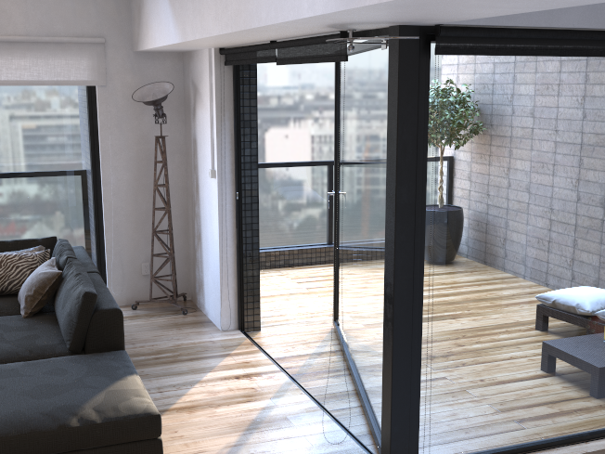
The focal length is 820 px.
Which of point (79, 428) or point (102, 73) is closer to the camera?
point (79, 428)

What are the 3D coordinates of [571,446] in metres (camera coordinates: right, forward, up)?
(1.37, 4.15, -1.12)

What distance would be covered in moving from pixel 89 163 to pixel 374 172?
3.16 meters

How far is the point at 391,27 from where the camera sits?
3.51 m

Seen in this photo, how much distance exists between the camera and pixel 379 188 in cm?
413

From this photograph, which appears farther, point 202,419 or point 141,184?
point 141,184

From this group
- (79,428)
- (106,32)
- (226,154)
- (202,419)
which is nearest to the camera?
(79,428)

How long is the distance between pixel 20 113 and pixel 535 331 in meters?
4.33

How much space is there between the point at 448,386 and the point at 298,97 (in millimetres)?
40576

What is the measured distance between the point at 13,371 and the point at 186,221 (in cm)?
288

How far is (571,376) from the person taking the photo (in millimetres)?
4129

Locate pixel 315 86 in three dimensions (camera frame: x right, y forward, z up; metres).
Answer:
(0.66, 43.63, 7.35)

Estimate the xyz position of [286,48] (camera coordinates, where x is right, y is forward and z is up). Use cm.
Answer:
(-9, 463, 99)

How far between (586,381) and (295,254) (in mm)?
4549

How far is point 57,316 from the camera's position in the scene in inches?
199

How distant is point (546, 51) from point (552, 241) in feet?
2.97

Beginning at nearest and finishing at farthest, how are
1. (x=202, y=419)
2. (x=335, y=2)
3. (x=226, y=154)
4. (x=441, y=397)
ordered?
1. (x=335, y=2)
2. (x=441, y=397)
3. (x=202, y=419)
4. (x=226, y=154)

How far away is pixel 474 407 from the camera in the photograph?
3944mm

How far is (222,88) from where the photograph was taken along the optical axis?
585 centimetres

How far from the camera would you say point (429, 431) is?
12.7ft

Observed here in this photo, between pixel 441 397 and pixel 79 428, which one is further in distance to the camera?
pixel 441 397

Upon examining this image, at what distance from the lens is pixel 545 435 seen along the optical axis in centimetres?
413

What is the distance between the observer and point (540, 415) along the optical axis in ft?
13.4
